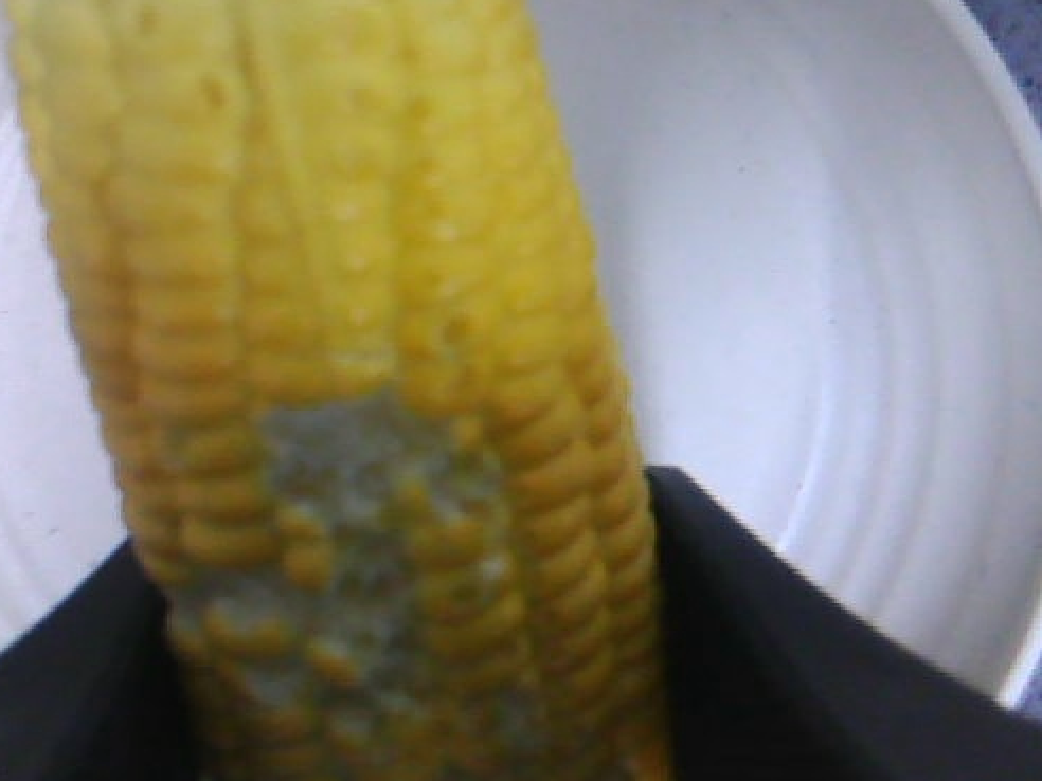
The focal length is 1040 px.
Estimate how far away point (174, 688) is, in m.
0.094
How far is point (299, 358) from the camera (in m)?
0.079
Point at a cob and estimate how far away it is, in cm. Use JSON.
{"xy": [318, 235], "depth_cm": 7.7}
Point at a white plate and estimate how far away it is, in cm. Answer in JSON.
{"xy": [846, 282], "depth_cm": 16.0}
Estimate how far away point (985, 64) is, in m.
0.139
